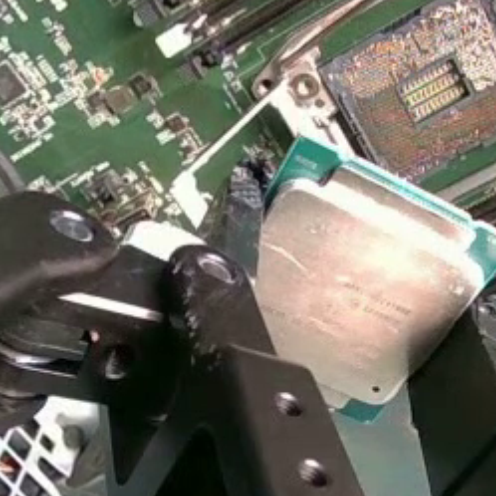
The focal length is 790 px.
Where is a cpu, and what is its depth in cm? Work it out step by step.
Pixel: (363, 295)
Edges: (261, 231), (448, 330)
Apparent size = √((448 − 261)² + (330 − 231)²) = 212 px
Physical size ≈ 4.0 cm
Distance = focal length × physical size / apparent size = 790 × 4.0 / 212 = 14.9 cm
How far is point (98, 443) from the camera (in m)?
0.341
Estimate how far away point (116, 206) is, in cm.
27.9
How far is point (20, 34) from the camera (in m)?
0.250
